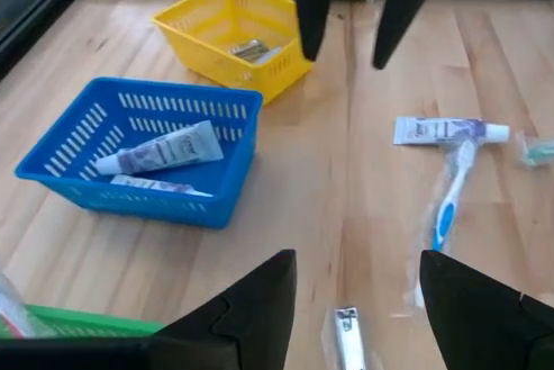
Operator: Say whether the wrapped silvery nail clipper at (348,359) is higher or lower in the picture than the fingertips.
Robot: In the picture, the wrapped silvery nail clipper at (348,359) appears lower than the fingertips.
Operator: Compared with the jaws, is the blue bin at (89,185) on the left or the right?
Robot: Left, no doubt.
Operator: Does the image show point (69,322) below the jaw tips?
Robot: Yes.
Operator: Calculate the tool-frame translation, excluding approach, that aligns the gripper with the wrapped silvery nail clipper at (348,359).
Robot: Move the gripper 3 millimetres right and 111 millimetres down.
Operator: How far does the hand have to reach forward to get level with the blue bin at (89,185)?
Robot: Looks like 138 millimetres.
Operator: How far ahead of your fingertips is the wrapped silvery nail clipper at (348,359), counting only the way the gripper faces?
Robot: 83 millimetres along the approach axis.
